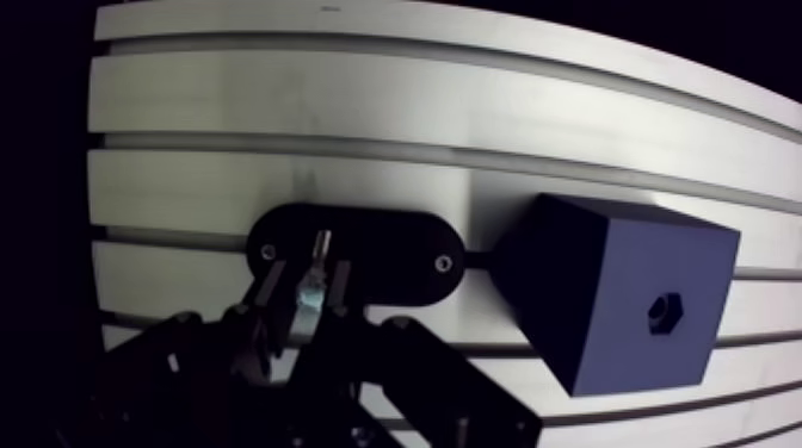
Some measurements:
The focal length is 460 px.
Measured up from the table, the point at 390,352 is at 3.9 inches.
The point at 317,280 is 1.8 inches above the table.
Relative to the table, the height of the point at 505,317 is 0.0 inches.
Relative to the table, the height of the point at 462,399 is 4.9 inches.
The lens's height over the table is 8.4 inches.
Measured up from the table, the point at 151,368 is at 4.4 inches.
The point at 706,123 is 0.0 inches above the table.
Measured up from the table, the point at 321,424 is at 5.5 inches.
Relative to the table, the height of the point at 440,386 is 4.7 inches.
